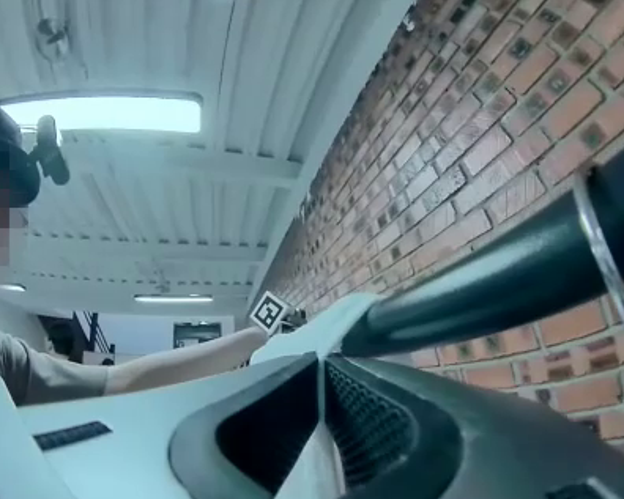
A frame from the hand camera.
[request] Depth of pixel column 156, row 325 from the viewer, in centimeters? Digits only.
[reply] 551.9
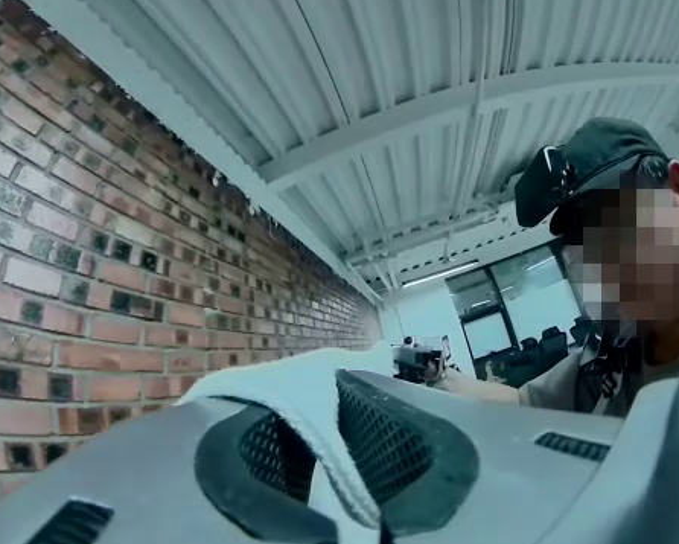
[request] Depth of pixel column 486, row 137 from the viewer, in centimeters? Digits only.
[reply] 154.2
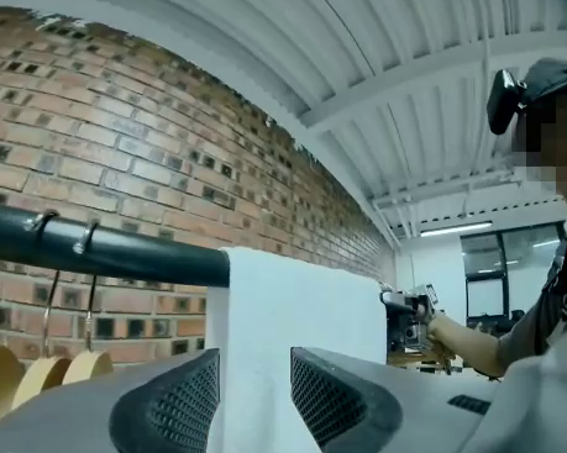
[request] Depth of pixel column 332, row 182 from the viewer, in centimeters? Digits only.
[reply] 152.4
